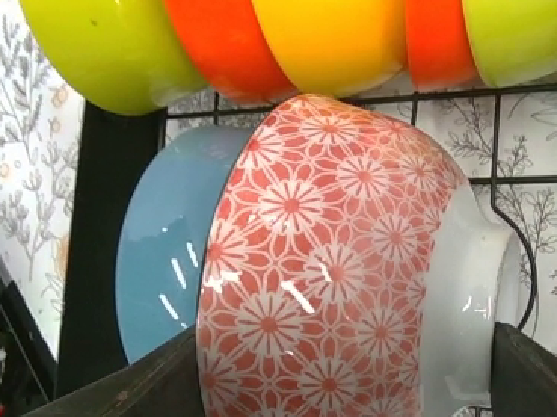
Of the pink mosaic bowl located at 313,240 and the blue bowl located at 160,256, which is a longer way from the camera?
The blue bowl

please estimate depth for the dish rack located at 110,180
29 centimeters

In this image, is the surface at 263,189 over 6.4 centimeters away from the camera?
Yes

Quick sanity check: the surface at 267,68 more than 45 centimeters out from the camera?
No

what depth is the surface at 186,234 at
19 centimeters

